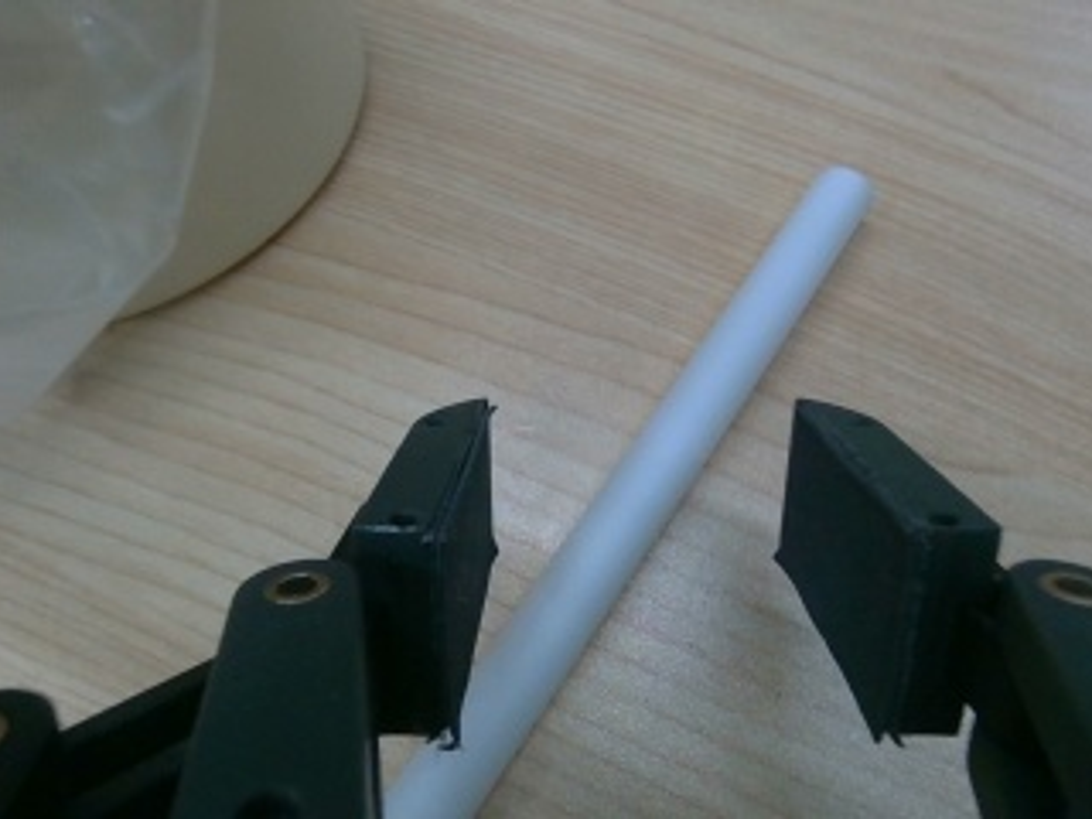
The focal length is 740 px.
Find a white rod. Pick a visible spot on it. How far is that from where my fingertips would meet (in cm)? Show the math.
Where the fingertips would meet: at (637, 452), depth ≈ 11.2 cm
White rod: at (445, 776), depth ≈ 10.9 cm
Forward = object depth − fingertip depth = 10.9 − 11.2 = -0.3 cm
Right of the fingertips ≈ -2.9 cm
Down from the fingertips ≈ 4.8 cm
Straight-line distance = √(forward² + right² + down²) = √((-0.3)² + (-2.9)² + 4.8²) = 5.6 cm
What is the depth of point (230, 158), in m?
0.136
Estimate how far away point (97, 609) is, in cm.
13.0
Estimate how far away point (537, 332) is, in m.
0.150
